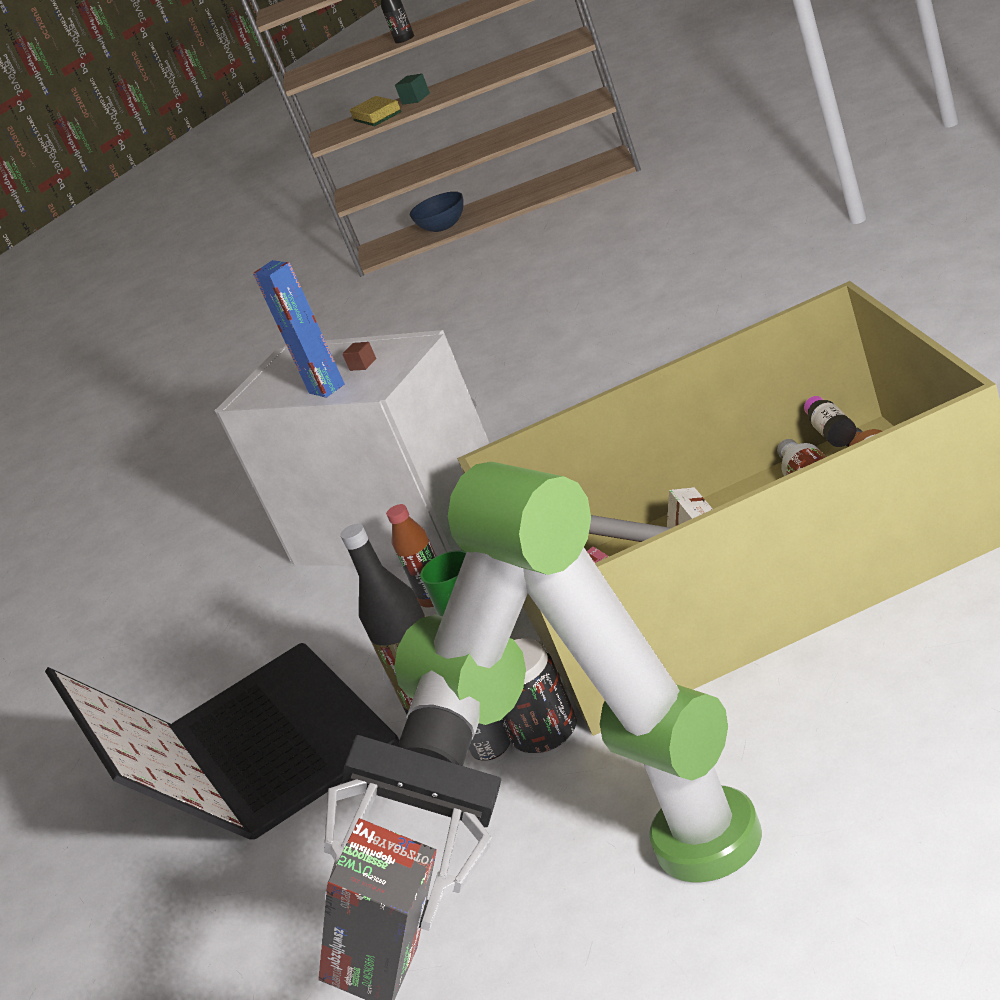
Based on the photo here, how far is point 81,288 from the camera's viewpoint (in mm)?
4227

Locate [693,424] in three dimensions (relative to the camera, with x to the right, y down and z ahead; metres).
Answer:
(0.272, -0.106, 2.325)

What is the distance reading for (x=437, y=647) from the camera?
1.622 m

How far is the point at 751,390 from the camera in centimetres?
232.5

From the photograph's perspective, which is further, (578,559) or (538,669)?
(538,669)

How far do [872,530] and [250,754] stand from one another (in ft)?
2.856

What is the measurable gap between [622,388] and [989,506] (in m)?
0.522

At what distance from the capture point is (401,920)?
54.69 inches

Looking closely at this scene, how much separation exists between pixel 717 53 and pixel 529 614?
2.244 metres

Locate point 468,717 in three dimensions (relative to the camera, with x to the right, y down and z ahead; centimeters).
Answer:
(-3.0, 21.0, 159.8)

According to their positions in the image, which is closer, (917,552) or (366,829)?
(366,829)

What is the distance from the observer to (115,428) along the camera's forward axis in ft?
11.058

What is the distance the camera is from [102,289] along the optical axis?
4160 millimetres

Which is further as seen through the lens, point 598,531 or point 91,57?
point 91,57

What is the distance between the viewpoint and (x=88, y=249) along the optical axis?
449.4cm

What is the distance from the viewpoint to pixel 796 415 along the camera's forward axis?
7.746ft

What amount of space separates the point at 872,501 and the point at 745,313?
0.904 m
